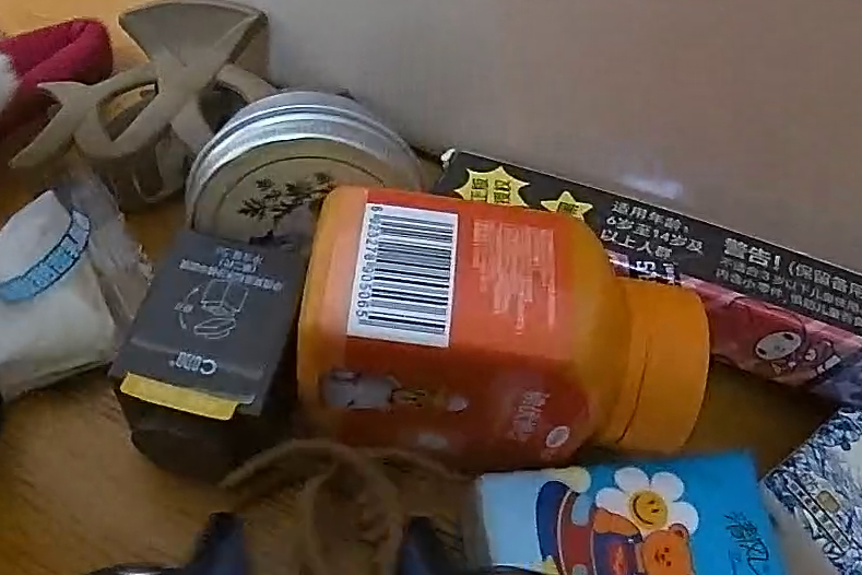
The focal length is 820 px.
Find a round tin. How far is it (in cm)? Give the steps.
Location: (299, 152)
Endpoints: (186, 209), (385, 125)
Apparent span = √((385 − 186)² + (209 − 125)²) = 216 px
Actual span ≈ 4.4 cm
Depth = focal length × actual span ÷ apparent span = 820 × 4.4 ÷ 216 = 16.7 cm
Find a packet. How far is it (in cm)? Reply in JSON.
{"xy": [26, 283], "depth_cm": 17.0}
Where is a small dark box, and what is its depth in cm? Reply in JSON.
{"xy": [212, 327], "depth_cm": 14.9}
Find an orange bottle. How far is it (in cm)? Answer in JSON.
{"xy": [474, 327], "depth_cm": 12.8}
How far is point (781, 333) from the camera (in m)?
0.15
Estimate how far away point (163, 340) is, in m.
0.15
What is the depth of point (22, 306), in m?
0.17
